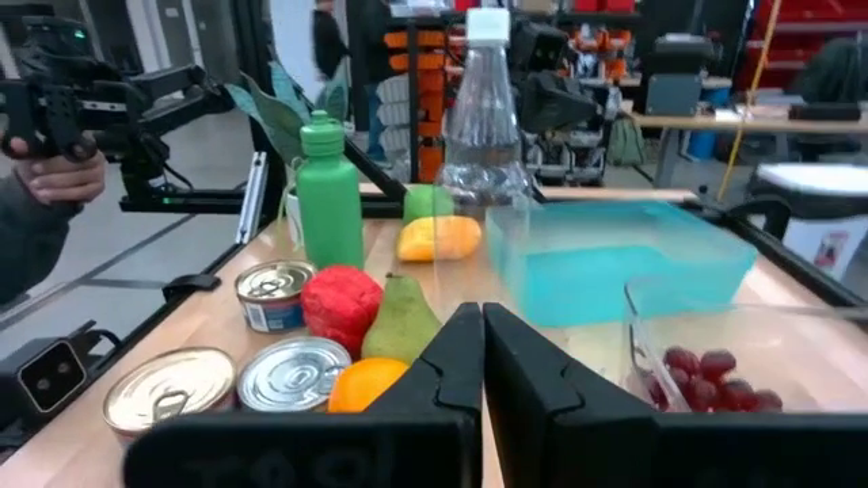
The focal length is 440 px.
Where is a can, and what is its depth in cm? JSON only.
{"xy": [269, 283], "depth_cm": 44.6}
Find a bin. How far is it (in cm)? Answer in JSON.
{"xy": [823, 189], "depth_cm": 169.4}
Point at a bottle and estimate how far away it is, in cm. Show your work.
Location: (327, 180)
Opposite edges: (297, 194), (358, 187)
Size in pixels = √((358 − 297)² + (194 − 187)²) = 61 px
True size ≈ 6.8 cm
Depth = focal length × true size ÷ size in pixels = 440 × 6.8 ÷ 61 = 49.0 cm
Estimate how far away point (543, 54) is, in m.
0.505
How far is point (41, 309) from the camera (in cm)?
204.6
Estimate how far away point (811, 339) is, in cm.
42.9
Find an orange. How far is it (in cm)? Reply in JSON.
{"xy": [372, 374], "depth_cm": 29.1}
